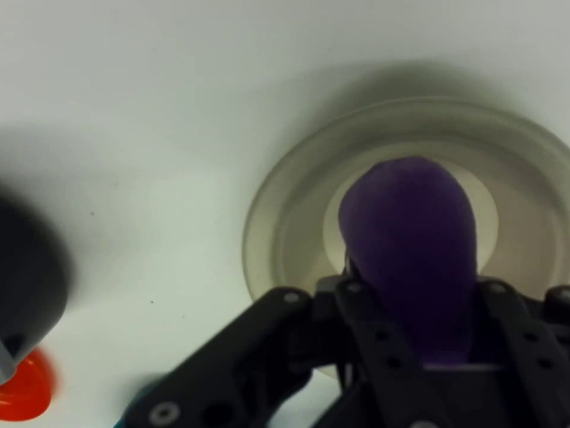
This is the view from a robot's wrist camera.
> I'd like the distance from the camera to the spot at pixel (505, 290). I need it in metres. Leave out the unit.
0.122
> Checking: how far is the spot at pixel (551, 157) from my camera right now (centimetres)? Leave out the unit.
15.5
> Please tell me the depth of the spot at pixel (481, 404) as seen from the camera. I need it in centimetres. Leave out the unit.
8.4
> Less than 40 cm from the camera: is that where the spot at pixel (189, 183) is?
Yep
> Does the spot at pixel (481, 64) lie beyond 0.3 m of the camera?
Nope
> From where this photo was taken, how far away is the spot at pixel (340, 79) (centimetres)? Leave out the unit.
19.0
